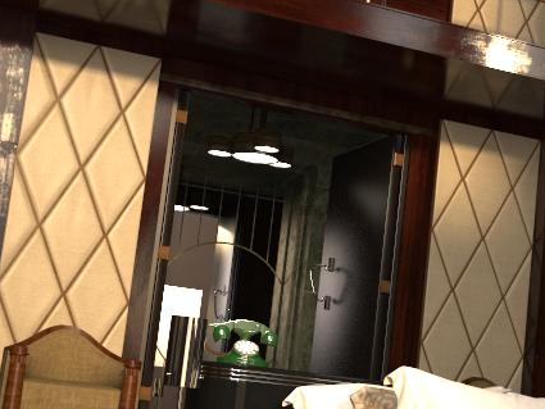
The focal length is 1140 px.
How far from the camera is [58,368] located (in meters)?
5.01

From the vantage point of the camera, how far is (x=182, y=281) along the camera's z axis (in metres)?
7.34

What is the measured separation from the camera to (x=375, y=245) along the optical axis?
19.7ft

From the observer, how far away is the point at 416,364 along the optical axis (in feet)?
18.8

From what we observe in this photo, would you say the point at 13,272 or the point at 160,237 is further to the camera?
the point at 160,237

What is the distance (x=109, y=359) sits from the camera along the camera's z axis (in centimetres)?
503

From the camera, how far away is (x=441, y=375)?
571 cm

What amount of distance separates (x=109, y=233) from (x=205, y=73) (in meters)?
0.97

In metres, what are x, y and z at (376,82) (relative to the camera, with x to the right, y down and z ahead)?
(0.52, -0.60, 5.64)

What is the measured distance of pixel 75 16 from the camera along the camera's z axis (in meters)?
5.22

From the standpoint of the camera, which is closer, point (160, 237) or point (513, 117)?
point (160, 237)

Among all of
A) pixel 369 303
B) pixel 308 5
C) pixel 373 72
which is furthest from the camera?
pixel 369 303

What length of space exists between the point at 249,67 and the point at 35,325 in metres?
1.62

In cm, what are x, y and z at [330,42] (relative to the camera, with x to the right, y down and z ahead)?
(26, -73, 514)

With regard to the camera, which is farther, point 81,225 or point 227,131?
point 227,131

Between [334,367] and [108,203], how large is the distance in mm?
1668

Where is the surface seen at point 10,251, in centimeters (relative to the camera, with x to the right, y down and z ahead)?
(-116, 21, 515)

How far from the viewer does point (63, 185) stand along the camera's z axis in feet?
17.3

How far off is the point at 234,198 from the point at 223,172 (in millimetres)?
181

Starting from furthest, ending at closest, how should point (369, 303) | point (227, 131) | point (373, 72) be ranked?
point (227, 131) → point (369, 303) → point (373, 72)

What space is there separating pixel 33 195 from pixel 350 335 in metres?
1.88

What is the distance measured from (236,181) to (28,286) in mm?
2594

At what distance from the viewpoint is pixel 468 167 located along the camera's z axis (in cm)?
593
